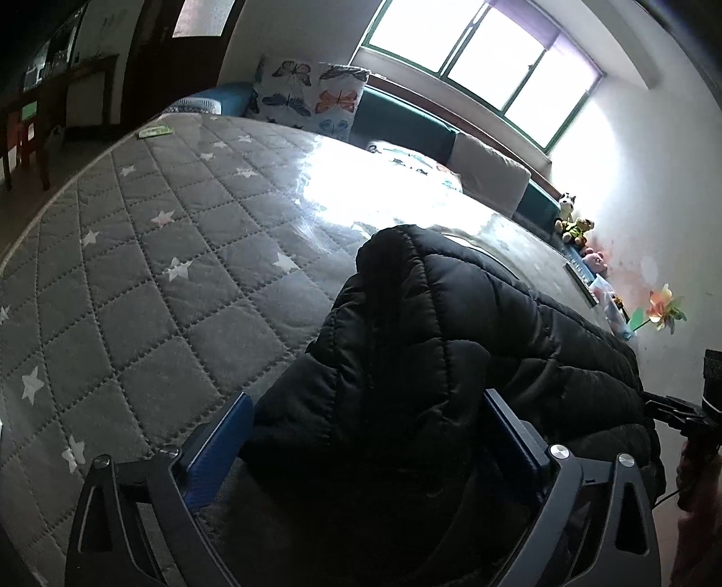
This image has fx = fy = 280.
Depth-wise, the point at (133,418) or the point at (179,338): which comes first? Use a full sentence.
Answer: Of the point at (179,338) and the point at (133,418), the one nearer the lens is the point at (133,418).
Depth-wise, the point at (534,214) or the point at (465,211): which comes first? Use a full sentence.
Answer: Of the point at (465,211) and the point at (534,214), the one nearer the lens is the point at (465,211).
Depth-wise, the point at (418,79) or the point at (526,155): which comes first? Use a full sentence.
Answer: Of the point at (526,155) and the point at (418,79), the one nearer the lens is the point at (418,79).
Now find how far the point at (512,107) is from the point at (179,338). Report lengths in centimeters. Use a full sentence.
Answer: Measured point to point, the point at (179,338) and the point at (512,107) are 312 centimetres apart.
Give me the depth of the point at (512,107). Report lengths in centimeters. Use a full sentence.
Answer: The point at (512,107) appears at a camera distance of 191 centimetres.
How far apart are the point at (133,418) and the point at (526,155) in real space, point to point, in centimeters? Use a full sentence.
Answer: As the crow flies, the point at (133,418) to the point at (526,155) is 321 centimetres.
